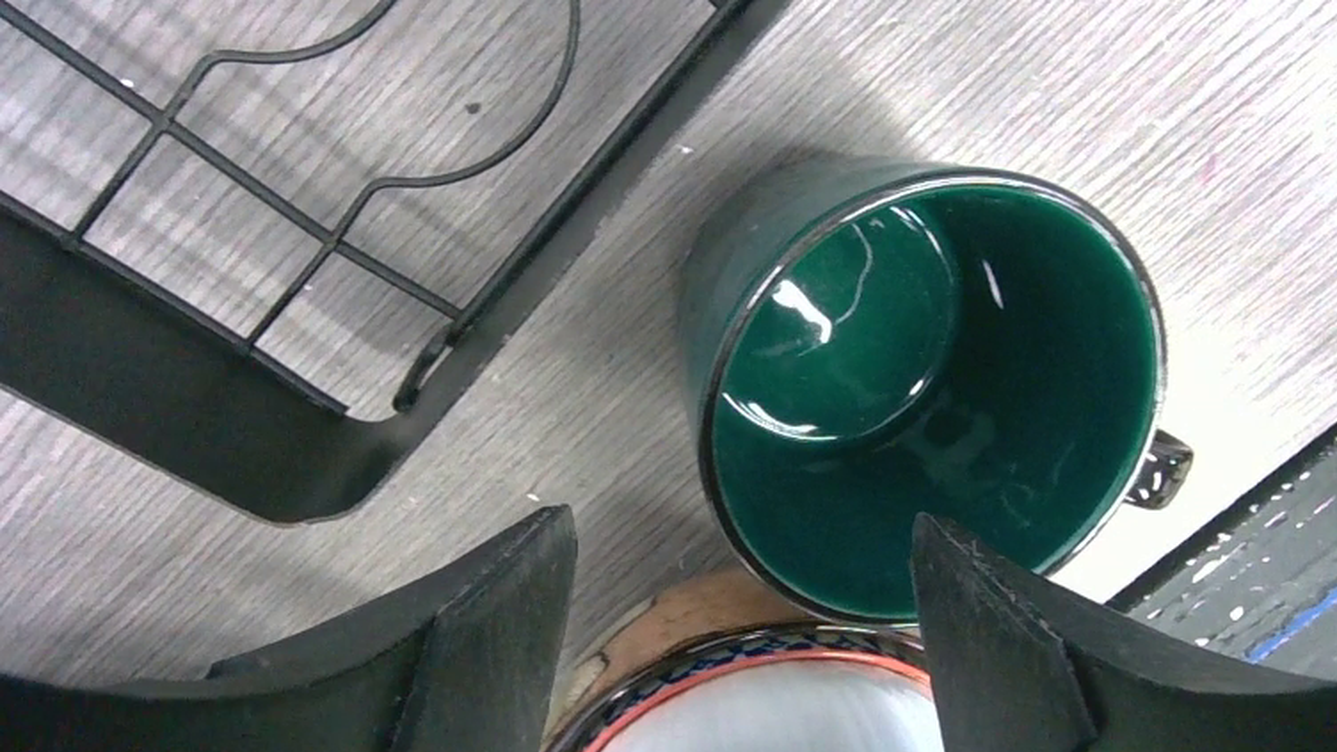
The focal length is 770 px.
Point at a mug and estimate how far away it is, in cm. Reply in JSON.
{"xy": [923, 356], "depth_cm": 21.4}
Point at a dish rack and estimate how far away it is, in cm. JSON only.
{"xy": [164, 381], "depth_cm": 14.4}
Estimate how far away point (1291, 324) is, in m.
0.246
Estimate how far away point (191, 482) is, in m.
0.130
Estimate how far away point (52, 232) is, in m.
0.150
